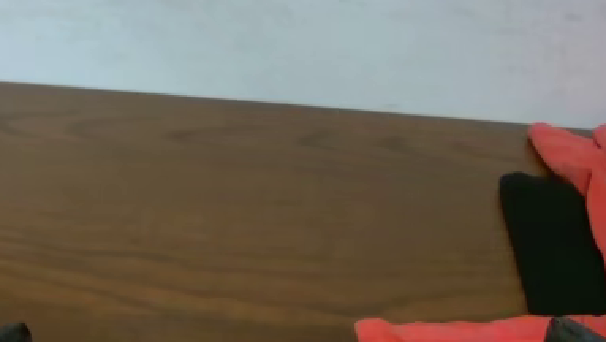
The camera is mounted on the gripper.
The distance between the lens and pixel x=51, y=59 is 59.0 cm.
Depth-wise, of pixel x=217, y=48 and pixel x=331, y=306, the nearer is pixel x=331, y=306.
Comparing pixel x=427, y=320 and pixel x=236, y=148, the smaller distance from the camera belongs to pixel x=427, y=320.
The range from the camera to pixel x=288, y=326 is 31.6 cm.
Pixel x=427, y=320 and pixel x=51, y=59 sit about 51.0 cm from each other.
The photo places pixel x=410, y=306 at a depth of 34.1 cm.
